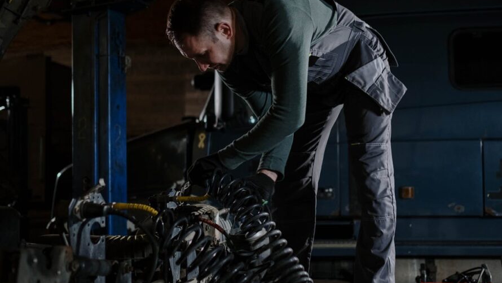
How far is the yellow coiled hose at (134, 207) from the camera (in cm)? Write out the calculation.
Edges: (111, 204), (157, 211)
Physical size ≈ 15.5 cm
Size in the image = sqrt((157 - 111)^2 + (211 - 204)^2) = 47 px
Focal length ≈ 510 px
Depth = focal length * physical size / size in the image = 510 * 15.5 / 47 = 168.2 cm
